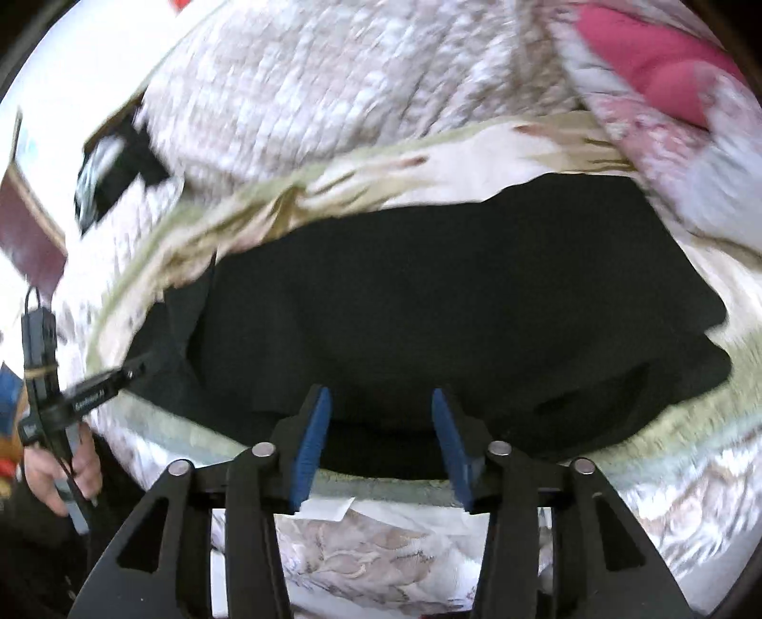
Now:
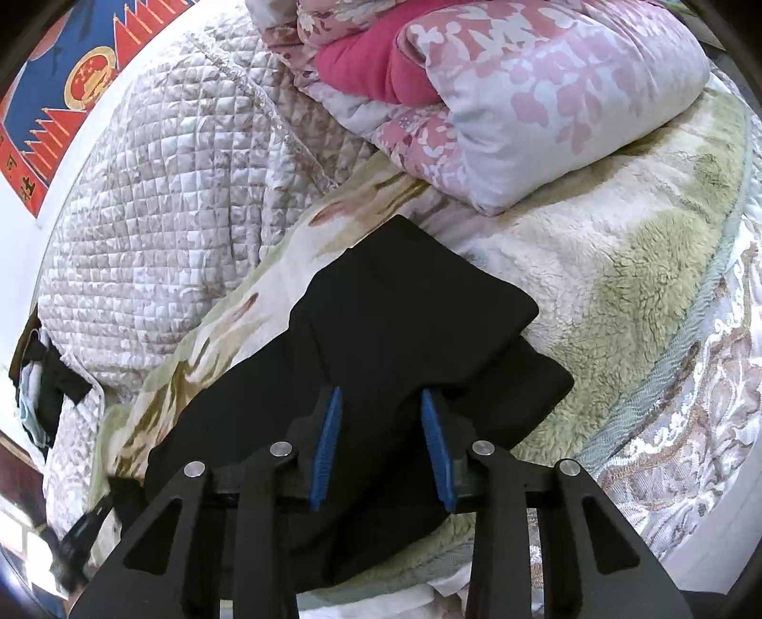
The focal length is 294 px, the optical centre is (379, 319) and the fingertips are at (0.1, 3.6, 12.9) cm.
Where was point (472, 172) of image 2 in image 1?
[695, 192]
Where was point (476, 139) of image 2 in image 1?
[721, 176]
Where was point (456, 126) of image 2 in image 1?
[703, 153]
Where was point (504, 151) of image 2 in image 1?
[735, 200]
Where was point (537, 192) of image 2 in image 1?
[734, 246]
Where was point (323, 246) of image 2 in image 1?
[529, 155]
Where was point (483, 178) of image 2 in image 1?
[704, 203]
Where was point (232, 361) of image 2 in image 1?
[385, 203]
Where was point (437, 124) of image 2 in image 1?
[673, 134]
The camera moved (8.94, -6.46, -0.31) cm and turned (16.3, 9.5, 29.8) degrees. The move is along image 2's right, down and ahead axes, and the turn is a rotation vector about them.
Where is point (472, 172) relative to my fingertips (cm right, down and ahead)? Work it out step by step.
In image 1: (695, 192)
Lens distortion: too large to triangulate
Estimated depth ≈ 18.2 cm
Right of the camera ≈ 6.6 cm
Down from the camera ≈ -10.4 cm
From the fingertips = (right, down, depth) − fingertips = (6.6, -10.4, 18.2) − (0.1, 3.6, 12.9) = (6.5, -14.0, 5.3) cm
Is that point where the fingertips would close? no
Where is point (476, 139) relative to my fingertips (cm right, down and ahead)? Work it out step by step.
In image 1: (721, 176)
Lens distortion: too large to triangulate
Estimated depth ≈ 14.3 cm
Right of the camera ≈ 5.7 cm
Down from the camera ≈ -10.6 cm
From the fingertips = (right, down, depth) − fingertips = (5.7, -10.6, 14.3) − (0.1, 3.6, 12.9) = (5.6, -14.2, 1.4) cm
Is that point where the fingertips would close? no
